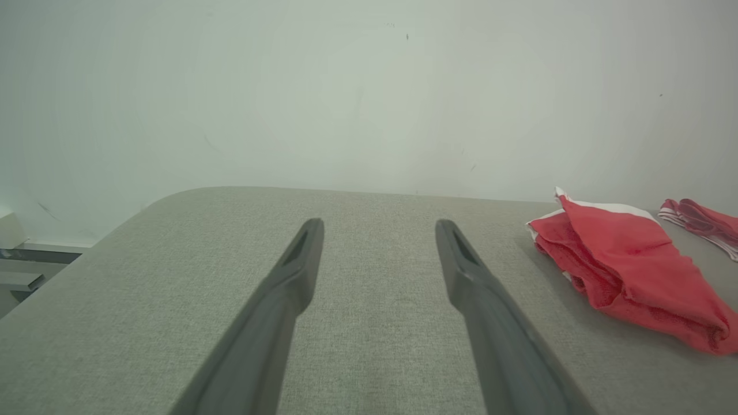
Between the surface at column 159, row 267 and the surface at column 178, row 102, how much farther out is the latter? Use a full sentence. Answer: The surface at column 178, row 102 is more remote from the camera than the surface at column 159, row 267 by 0.269 m.
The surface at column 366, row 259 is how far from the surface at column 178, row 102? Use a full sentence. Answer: Measured in 3D, the distance from the surface at column 178, row 102 to the surface at column 366, row 259 is 0.540 m.
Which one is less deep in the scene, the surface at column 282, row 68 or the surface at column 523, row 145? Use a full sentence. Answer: The surface at column 282, row 68 and the surface at column 523, row 145 differ in depth, and the closer of them is the surface at column 282, row 68.
